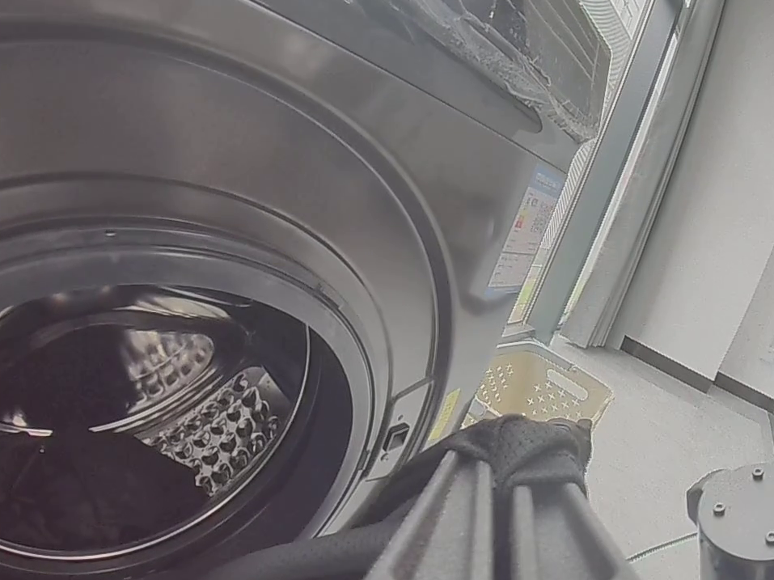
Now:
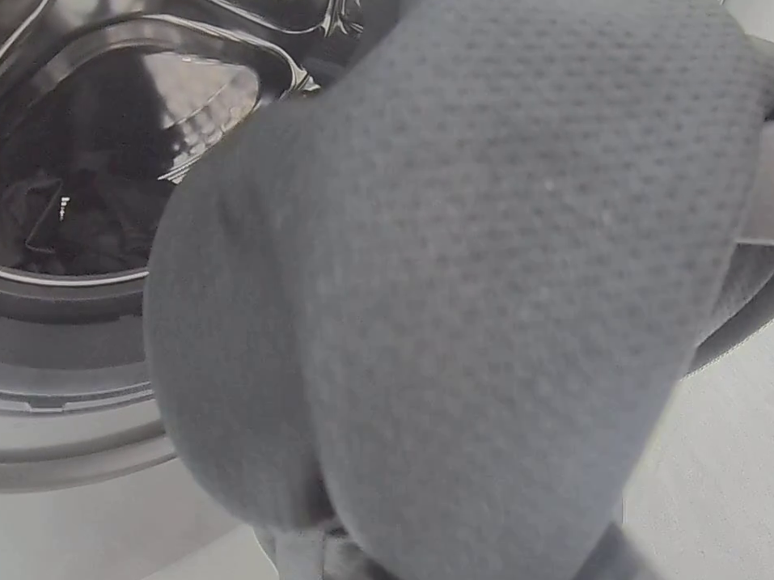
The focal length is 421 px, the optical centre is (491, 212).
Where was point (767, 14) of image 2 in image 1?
[708, 195]
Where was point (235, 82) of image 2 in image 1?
[192, 346]
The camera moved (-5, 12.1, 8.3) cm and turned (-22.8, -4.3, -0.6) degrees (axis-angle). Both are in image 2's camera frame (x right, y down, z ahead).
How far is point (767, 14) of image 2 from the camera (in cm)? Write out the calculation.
In image 1: (708, 195)
Lens distortion: too large to triangulate
Depth by eye ≈ 175.8 cm
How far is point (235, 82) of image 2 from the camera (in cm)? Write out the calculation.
In image 1: (192, 346)
Lens distortion: too large to triangulate
Depth by eye ≈ 42.0 cm
